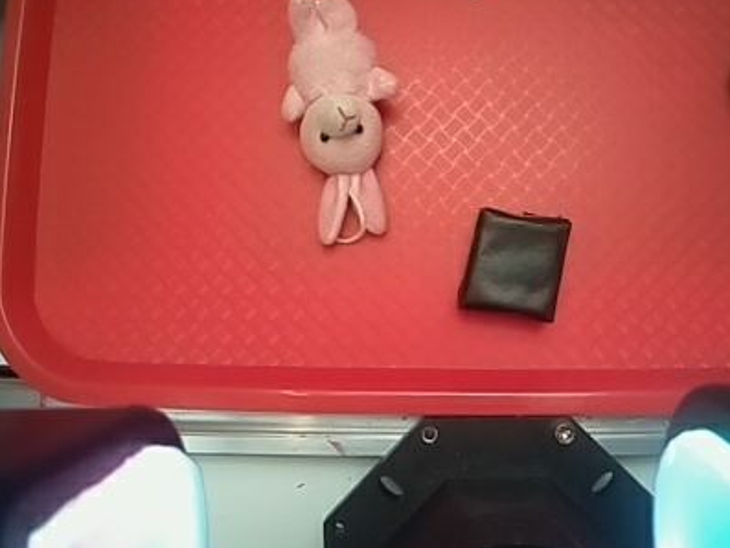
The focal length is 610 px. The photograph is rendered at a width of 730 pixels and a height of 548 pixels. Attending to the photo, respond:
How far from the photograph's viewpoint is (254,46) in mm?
301

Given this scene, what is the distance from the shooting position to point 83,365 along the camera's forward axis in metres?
0.302

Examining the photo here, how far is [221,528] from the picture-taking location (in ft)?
0.995

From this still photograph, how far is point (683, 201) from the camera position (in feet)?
0.916

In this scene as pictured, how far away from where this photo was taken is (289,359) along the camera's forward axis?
296mm

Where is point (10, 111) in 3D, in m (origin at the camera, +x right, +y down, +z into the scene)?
(-0.176, -0.080, 0.298)

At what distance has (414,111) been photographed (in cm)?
29.2

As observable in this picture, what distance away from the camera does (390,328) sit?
0.291 meters

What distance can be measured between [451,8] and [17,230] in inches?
9.51

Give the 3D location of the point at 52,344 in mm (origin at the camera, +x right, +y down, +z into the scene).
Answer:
(-154, 35, 306)

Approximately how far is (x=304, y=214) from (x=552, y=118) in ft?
0.426

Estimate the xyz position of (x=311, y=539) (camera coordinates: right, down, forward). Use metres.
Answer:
(-0.026, 0.127, 0.297)

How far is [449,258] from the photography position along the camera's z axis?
28.9 centimetres

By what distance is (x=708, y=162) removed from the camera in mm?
278

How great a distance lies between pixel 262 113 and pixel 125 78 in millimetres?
74

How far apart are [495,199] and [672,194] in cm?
8.6

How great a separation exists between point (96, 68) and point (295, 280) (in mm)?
151

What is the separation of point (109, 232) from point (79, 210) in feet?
0.064
